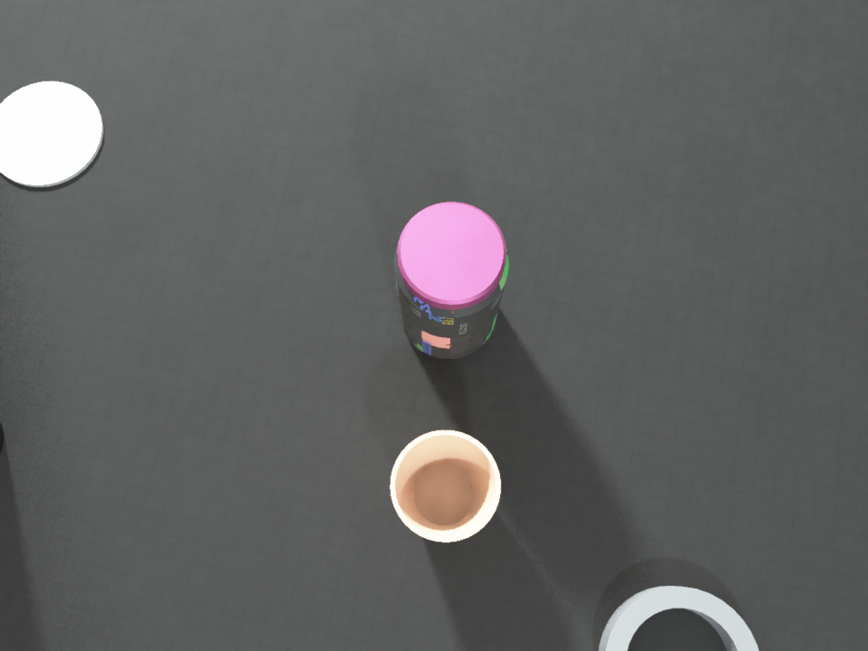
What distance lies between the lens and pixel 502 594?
1.973 feet

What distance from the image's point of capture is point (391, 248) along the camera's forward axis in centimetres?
67.0

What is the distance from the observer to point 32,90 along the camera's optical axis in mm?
702

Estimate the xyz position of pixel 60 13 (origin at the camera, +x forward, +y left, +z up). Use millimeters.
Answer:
(727, 313, 262)

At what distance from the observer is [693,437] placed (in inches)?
24.85

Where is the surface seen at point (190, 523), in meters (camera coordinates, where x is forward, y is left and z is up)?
(0.614, 0.172, -0.140)

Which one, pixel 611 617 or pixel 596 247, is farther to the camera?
pixel 596 247

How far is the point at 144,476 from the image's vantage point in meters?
0.623

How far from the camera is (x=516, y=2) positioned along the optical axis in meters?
0.730

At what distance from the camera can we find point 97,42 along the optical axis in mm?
719

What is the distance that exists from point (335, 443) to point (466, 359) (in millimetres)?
114

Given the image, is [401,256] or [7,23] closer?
[401,256]

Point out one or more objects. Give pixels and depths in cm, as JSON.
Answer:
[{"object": "jar", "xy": [450, 278], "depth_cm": 52.1}, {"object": "coaster", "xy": [48, 134], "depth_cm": 69.2}]

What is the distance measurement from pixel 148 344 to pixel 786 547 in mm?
484

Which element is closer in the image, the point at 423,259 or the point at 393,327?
the point at 423,259

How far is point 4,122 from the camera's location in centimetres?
69.4

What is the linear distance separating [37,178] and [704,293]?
1.725ft

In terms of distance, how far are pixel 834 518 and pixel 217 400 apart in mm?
451
